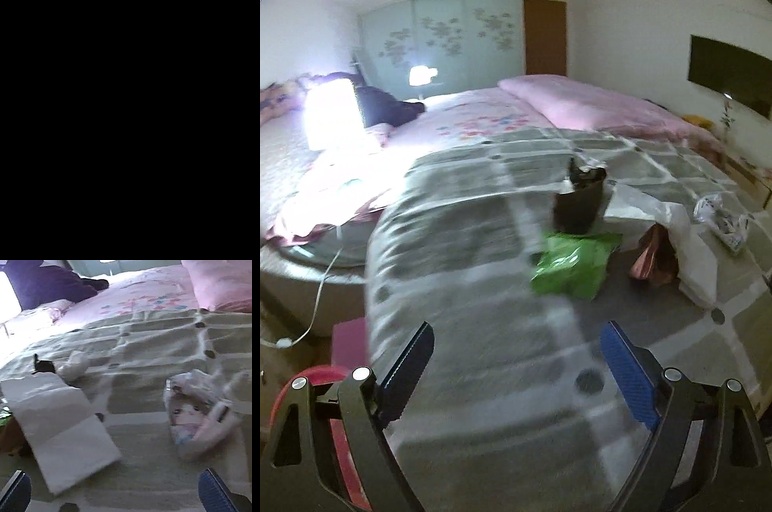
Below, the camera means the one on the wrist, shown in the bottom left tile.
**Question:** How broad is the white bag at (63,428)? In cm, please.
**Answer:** 6.1 cm

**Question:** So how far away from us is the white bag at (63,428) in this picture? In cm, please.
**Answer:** 18.8 cm

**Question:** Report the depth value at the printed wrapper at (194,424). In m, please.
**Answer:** 0.165 m

